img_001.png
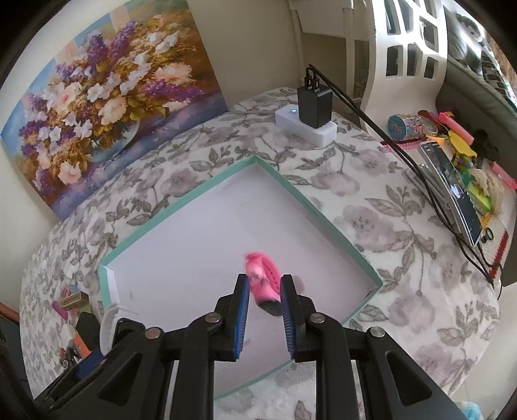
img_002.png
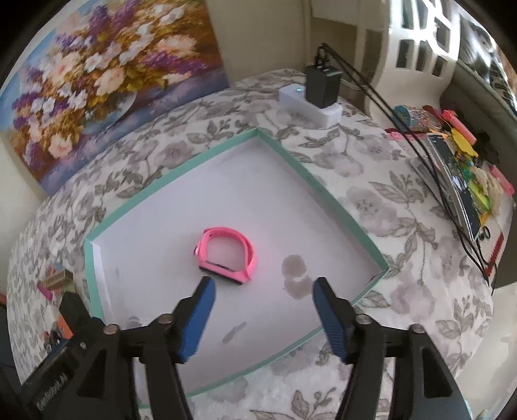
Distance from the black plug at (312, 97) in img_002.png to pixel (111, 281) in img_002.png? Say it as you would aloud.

Thirty-nine centimetres.

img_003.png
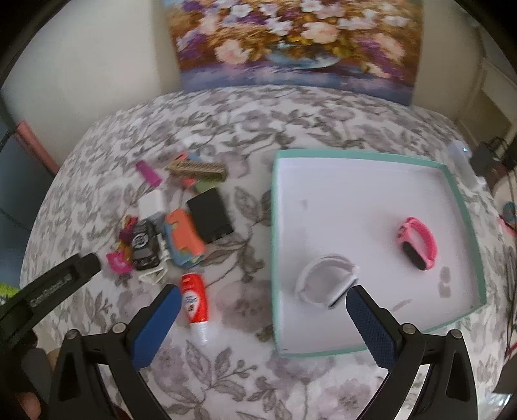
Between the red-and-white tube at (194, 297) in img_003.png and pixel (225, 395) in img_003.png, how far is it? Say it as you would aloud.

Twelve centimetres.

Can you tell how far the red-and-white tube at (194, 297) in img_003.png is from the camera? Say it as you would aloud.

Eighteen centimetres.

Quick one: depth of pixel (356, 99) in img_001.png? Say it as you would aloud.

Thirty-five centimetres.

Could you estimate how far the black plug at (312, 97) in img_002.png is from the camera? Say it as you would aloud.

Twenty-five centimetres.

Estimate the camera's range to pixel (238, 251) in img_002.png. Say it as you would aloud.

Twenty centimetres.

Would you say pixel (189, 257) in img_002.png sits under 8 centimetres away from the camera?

No.

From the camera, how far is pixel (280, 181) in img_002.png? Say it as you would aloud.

Twenty-three centimetres.

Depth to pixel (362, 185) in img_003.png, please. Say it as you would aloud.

Twenty-four centimetres.

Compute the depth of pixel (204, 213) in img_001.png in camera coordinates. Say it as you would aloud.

Twenty-seven centimetres.

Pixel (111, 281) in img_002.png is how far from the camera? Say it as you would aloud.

Twenty centimetres.

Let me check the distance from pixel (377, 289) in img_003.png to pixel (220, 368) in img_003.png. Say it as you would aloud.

Nineteen centimetres.

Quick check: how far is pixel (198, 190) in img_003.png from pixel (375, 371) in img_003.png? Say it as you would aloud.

Thirty-one centimetres.

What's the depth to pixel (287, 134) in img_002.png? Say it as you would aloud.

Twenty-eight centimetres.

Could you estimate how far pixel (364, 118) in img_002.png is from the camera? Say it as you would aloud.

Twenty-nine centimetres.

